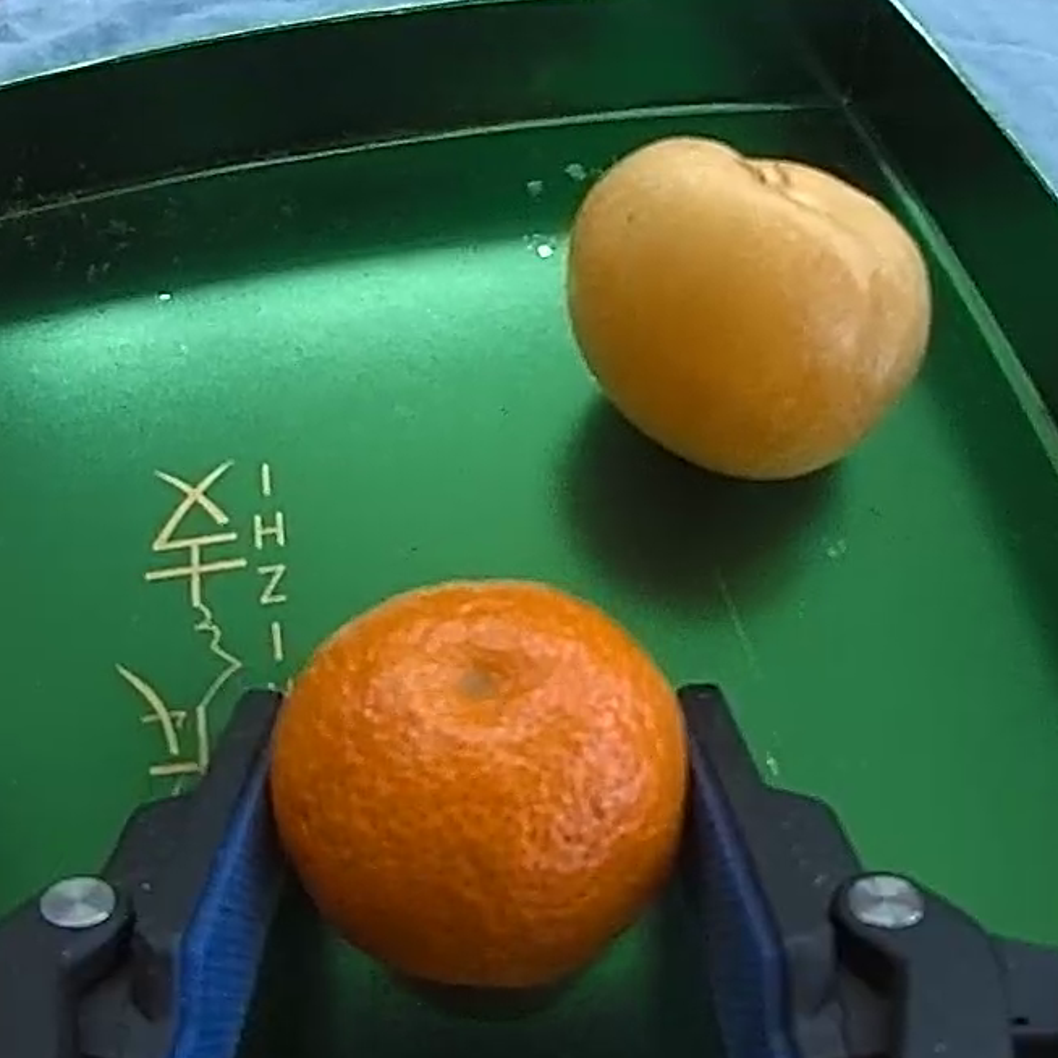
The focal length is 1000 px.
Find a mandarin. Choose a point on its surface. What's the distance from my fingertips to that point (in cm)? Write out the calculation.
Where the fingertips would meet: at (488, 728), depth: about 12.9 cm
Mandarin: at (486, 782), depth: about 9.1 cm
Forward = object depth - fingertip depth = 9.1 - 12.9 = -3.8 cm
Right of the fingertips: about -0.1 cm
Down from the fingertips: about -0.6 cm
Total distance = sqrt(forward^2 + right^2 + down^2) = sqrt((-3.8)^2 + (-0.1)^2 + (-0.6)^2) = 3.8 cm
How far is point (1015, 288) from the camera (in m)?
0.160
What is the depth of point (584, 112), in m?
0.203
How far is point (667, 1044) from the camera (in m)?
0.105
